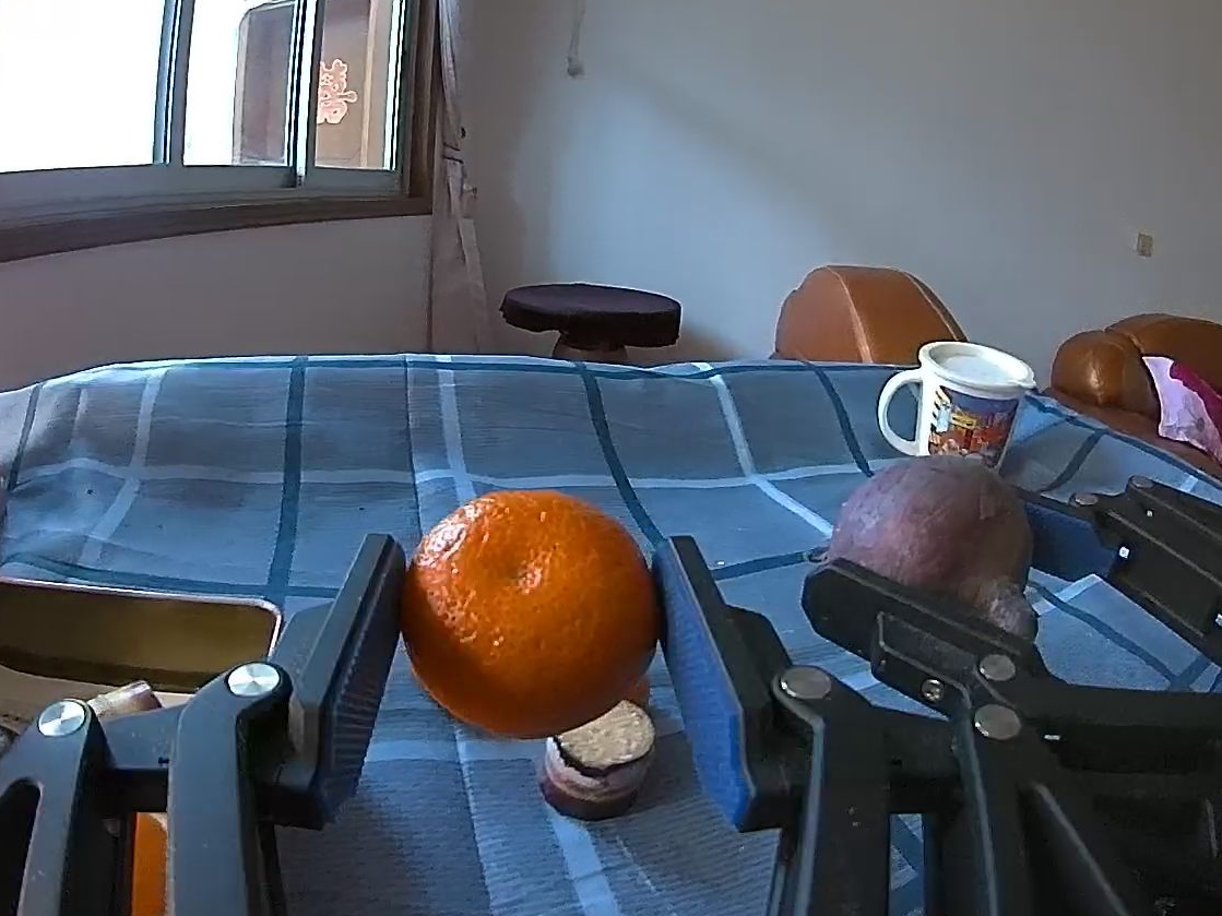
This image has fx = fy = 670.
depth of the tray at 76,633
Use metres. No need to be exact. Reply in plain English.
The tray at 76,633 sits 0.20 metres from the camera.

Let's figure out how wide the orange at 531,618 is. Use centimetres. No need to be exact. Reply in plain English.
The orange at 531,618 has a width of 4 centimetres.

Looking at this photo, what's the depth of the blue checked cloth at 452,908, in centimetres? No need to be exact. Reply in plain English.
The z-distance from the camera to the blue checked cloth at 452,908 is 14 centimetres.

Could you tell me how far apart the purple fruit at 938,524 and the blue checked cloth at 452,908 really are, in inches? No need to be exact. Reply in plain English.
The purple fruit at 938,524 and the blue checked cloth at 452,908 are 6 inches apart.

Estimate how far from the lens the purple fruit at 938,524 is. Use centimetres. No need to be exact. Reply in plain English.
Along the camera's viewing axis, the purple fruit at 938,524 is 11 centimetres out.

